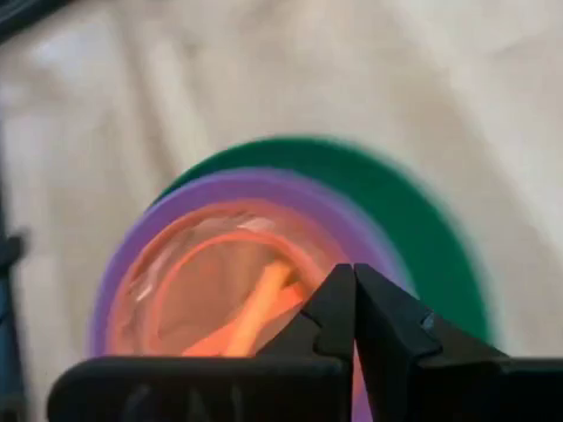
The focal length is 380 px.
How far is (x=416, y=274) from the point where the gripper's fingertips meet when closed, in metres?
0.099

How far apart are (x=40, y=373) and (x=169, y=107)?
0.807 ft

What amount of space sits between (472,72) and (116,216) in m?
0.310

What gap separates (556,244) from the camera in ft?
0.726

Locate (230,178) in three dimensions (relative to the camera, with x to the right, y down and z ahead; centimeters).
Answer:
(-2.9, -1.8, 22.0)

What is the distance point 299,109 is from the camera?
30.8cm

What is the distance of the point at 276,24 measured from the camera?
0.339 metres

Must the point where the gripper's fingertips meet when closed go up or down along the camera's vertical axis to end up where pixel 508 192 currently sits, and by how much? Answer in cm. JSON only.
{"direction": "up", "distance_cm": 3.1}

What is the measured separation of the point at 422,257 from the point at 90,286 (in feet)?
0.888

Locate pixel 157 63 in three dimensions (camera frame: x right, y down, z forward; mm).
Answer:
(-117, -140, 371)

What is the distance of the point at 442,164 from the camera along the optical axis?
10.14 inches

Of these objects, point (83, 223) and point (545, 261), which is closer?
point (545, 261)

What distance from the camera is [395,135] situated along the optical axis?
0.902 ft

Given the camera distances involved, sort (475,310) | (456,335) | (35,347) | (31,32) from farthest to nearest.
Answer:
(31,32) → (35,347) → (475,310) → (456,335)

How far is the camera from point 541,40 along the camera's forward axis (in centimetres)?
25.8

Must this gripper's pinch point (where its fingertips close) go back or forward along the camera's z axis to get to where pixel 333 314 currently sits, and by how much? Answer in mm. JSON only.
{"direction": "back", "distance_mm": 36}

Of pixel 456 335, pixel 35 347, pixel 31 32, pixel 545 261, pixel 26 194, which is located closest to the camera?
pixel 456 335

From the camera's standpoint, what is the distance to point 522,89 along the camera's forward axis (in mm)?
253

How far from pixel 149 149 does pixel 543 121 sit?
0.312 metres

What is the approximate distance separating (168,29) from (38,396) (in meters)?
0.340

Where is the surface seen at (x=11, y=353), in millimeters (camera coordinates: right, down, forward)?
(-222, 118, 329)

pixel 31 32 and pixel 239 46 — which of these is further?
pixel 31 32

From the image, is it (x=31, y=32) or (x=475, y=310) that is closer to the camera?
(x=475, y=310)

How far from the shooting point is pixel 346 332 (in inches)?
2.57

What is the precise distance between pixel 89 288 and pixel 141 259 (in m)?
0.123

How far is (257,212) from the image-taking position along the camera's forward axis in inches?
8.64

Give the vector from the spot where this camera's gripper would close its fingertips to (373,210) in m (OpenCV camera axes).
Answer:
(0.033, -0.020, 0.104)
